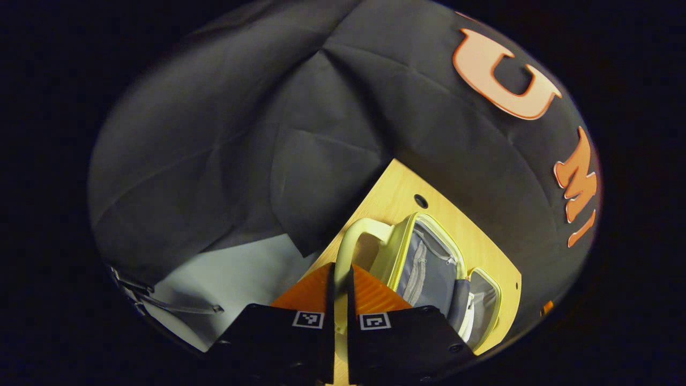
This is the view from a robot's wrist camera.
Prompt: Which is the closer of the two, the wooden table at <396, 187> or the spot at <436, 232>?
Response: The spot at <436, 232>

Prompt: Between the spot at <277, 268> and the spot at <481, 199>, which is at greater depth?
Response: The spot at <277, 268>

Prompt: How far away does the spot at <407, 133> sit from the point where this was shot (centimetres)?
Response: 48.2 centimetres

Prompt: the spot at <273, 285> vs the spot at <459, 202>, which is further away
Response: The spot at <273, 285>

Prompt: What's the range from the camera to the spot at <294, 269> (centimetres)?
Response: 95.7 centimetres

